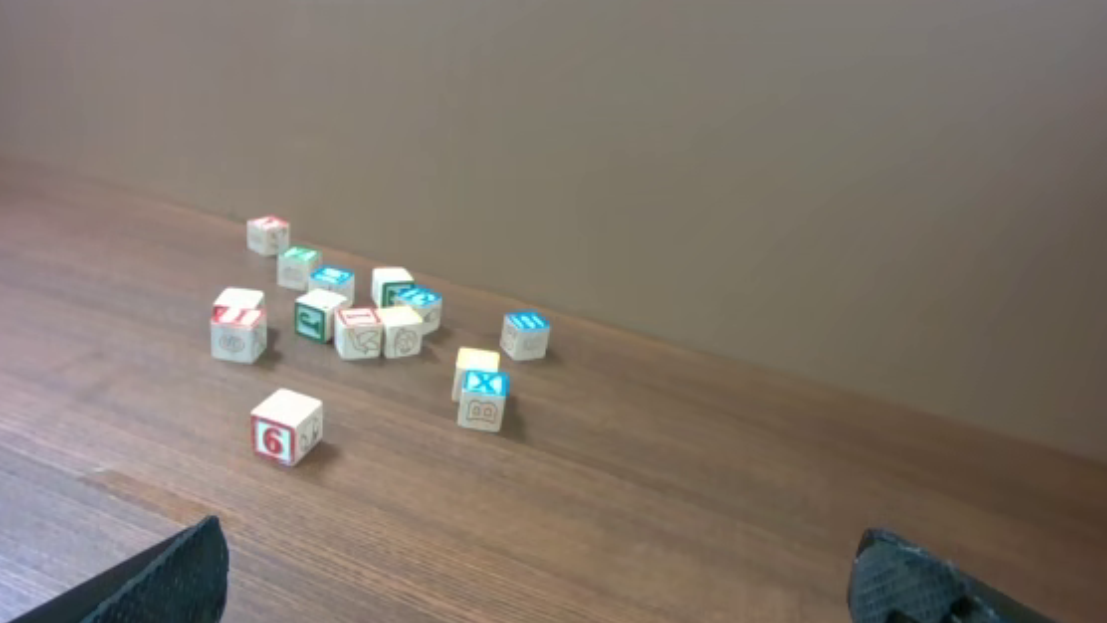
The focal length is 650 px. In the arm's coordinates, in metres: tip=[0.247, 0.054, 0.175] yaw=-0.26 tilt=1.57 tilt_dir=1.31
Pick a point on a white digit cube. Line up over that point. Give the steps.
White digit cube: at (486, 385)
Where the gripper would land: below the image
Error right in the image ≈ -0.010 m
Error up in the image ≈ 0.312 m
Image right, in the arm's axes = (cos(yaw), sin(yaw)) = (cos(-0.26), sin(-0.26)) = (0.966, -0.257)
Image up, in the arm's axes = (-sin(yaw), cos(yaw)) = (0.257, 0.966)
Move = error right · image right + error up · image up = -0.010 · (0.966, -0.257) + 0.312 · (0.257, 0.966) = (0.071, 0.304) m
Target = tip + move = (0.247, 0.054) + (0.071, 0.304) = (0.318, 0.358) m
Length of the move = √(0.071² + 0.304²) = 0.312 m
Lined up already (within 0.02 m)? 0.312 ≥ 0.02, so no
